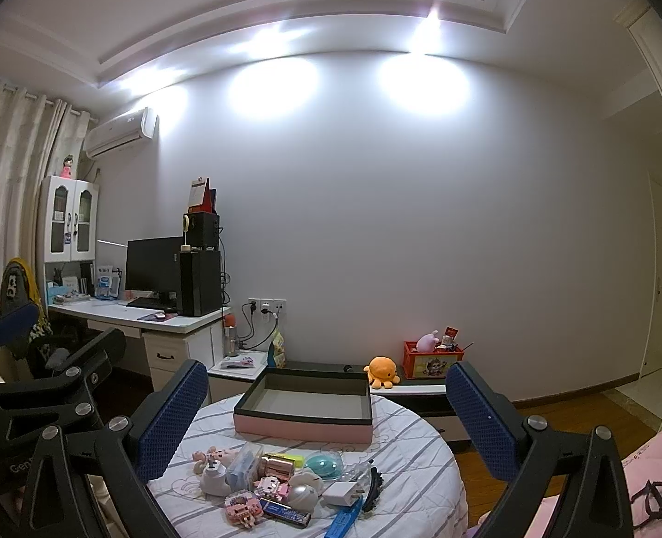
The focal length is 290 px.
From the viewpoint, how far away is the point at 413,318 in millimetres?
1655

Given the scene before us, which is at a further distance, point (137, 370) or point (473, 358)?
point (137, 370)

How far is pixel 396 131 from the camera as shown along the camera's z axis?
1.628m

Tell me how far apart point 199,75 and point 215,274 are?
1.687 m

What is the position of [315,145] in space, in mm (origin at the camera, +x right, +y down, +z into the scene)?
(-97, -780, 1678)

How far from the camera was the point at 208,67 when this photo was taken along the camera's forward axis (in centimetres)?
169.4

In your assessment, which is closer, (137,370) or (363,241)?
(363,241)

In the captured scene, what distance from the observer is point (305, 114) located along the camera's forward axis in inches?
66.10

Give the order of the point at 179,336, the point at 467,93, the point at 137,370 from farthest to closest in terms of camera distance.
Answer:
the point at 137,370 > the point at 467,93 > the point at 179,336

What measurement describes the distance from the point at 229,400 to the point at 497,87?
244.1 centimetres

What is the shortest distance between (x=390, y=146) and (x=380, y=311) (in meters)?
1.019

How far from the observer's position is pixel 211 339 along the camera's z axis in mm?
1490

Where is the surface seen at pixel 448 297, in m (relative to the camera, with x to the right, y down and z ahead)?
(0.718, 0.170, 1.631)

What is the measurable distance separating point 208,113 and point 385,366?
207.2 centimetres

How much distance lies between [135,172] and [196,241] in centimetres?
112.2

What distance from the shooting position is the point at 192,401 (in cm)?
8.8

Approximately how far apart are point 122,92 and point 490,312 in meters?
3.439

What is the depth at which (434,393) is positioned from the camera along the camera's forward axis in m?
1.277

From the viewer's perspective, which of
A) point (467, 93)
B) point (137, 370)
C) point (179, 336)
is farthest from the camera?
point (137, 370)

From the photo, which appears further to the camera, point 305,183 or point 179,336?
point 305,183

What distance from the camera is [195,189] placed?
1519mm

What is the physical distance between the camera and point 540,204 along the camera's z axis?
1542 mm

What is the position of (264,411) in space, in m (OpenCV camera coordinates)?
(-0.154, 0.327, 0.588)
